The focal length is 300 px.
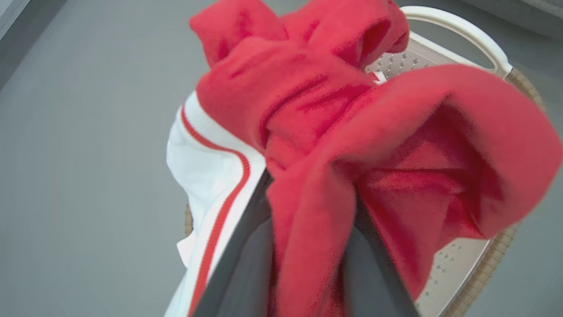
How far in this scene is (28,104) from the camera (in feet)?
1.829

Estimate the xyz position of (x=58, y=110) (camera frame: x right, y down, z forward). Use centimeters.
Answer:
(-39.4, -8.5, 54.0)

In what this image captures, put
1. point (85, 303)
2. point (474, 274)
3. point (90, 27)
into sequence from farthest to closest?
point (90, 27) > point (85, 303) > point (474, 274)

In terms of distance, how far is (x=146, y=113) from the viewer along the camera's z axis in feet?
1.639

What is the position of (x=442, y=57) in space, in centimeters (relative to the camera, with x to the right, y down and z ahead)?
(15.2, -9.6, 27.3)

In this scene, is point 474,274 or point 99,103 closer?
point 474,274

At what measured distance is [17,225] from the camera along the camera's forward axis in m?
0.513

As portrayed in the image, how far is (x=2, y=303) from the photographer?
49.3cm

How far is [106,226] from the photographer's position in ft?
1.575

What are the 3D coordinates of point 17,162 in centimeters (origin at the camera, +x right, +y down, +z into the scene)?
(-46.4, 0.7, 53.8)

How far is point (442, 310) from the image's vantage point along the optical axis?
24.2 cm

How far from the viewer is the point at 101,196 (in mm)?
490

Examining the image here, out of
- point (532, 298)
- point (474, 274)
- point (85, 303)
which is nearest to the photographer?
point (474, 274)

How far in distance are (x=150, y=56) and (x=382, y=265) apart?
55.1 cm

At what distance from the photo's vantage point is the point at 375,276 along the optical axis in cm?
6.7

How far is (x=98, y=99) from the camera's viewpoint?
526 millimetres

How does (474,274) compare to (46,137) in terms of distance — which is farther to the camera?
(46,137)

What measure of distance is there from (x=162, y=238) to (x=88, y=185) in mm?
161

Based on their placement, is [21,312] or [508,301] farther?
[21,312]

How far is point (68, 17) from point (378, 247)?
2.390 feet

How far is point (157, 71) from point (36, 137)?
0.250 m

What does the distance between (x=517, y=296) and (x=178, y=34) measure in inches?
24.49

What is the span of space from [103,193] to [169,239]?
0.139 metres
